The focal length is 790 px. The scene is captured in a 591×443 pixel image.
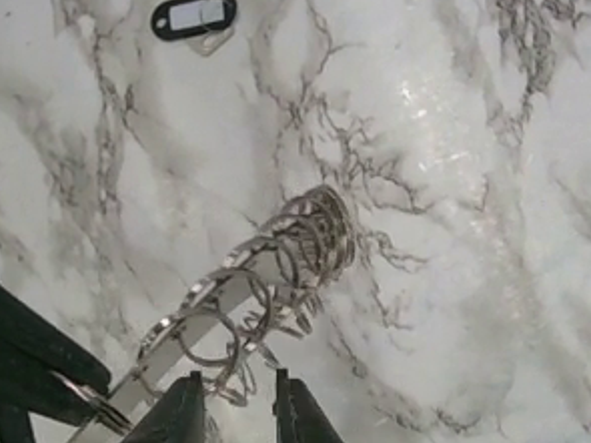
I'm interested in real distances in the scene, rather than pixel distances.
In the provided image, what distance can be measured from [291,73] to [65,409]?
29.3 cm

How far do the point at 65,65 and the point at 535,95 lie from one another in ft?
0.818

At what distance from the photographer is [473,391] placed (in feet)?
1.166

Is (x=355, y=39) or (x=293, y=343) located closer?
(x=293, y=343)

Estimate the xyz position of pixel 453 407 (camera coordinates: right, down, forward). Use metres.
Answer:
(0.072, 0.085, 0.356)

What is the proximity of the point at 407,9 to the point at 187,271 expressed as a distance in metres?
0.171

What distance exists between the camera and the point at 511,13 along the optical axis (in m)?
0.391

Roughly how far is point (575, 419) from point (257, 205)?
0.180m

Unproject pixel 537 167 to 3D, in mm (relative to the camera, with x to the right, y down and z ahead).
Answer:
(112, -25, 372)

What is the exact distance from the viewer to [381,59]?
40.0cm

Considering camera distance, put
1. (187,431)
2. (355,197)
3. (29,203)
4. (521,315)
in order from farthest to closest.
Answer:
(29,203) > (355,197) > (521,315) > (187,431)

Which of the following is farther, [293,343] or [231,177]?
[231,177]

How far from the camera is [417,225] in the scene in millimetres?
378

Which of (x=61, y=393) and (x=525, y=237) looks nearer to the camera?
(x=61, y=393)

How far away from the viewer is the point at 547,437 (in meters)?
0.344

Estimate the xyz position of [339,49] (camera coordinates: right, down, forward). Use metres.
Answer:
(0.022, -0.086, 0.406)

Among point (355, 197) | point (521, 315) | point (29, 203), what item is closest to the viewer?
point (521, 315)

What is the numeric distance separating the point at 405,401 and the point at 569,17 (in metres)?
0.198

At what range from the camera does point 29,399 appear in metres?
0.138

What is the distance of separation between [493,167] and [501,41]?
0.063m

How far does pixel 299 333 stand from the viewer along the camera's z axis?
37.1 cm

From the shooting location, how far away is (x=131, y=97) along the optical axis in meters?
0.426

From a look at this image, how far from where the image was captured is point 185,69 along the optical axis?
423mm
